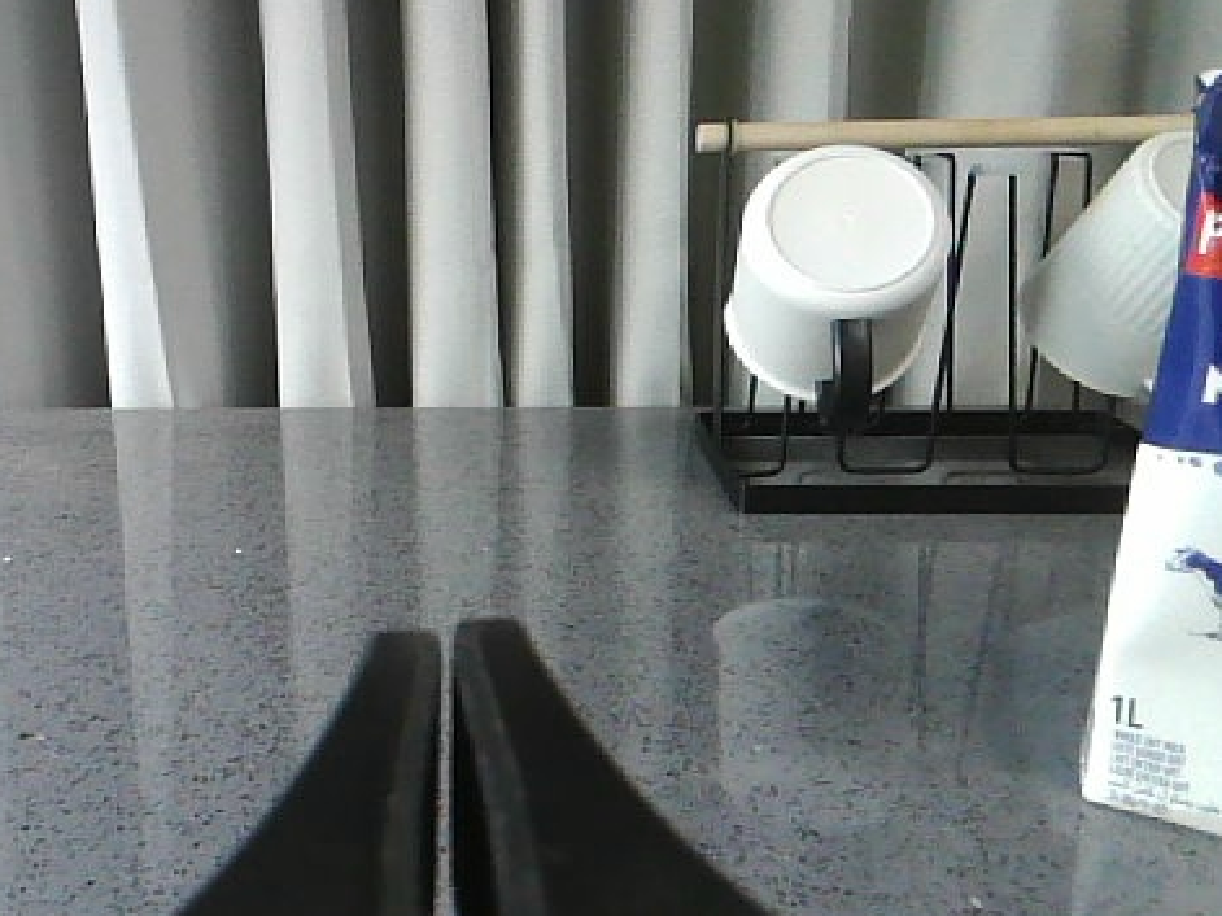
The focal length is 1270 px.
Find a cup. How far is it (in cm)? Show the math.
Pixel: (1096, 299)
Edge pixels: (1076, 379), (1127, 159)
Apparent size = sqrt((1127 - 1076)^2 + (379 - 159)^2) = 226 px
True size: about 10.1 cm
Distance from the camera = focal length * true size / apparent size = 1270 * 10.1 / 226 = 56.8 cm
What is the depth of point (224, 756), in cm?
39.7
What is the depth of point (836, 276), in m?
0.541
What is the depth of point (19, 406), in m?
0.810
